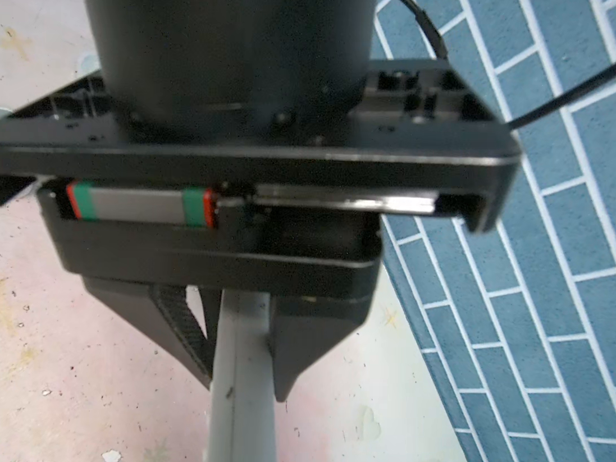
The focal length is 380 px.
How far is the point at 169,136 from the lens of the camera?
0.069 m

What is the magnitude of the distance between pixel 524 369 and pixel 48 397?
0.529m

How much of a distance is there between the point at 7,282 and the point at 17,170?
199mm

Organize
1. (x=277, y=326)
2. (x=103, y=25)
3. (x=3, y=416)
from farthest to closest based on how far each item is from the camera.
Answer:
(x=3, y=416)
(x=277, y=326)
(x=103, y=25)

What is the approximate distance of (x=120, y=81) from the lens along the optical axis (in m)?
0.071

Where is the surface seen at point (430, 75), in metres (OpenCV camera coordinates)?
(0.028, -0.034, 0.106)

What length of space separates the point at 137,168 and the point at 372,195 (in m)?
0.043

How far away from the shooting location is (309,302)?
0.261 ft

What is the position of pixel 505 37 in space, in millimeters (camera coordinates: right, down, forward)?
(184, -171, 443)

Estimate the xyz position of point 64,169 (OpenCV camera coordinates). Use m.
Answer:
(-0.047, -0.011, 0.067)

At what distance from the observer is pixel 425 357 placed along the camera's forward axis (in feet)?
1.924

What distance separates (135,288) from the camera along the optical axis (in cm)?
8.2

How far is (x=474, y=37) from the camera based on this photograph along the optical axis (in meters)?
0.456

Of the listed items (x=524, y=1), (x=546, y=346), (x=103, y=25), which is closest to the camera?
(x=103, y=25)

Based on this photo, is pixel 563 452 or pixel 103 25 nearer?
pixel 103 25

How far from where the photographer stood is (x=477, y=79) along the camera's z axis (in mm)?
464

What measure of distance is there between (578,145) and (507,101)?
0.248 feet

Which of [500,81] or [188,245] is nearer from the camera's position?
[188,245]

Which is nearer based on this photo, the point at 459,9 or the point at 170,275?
the point at 170,275

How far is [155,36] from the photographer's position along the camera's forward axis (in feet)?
0.206

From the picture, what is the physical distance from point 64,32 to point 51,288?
19.8 centimetres

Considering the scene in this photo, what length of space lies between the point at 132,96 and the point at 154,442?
25.3cm

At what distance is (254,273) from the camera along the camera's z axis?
7.5 centimetres
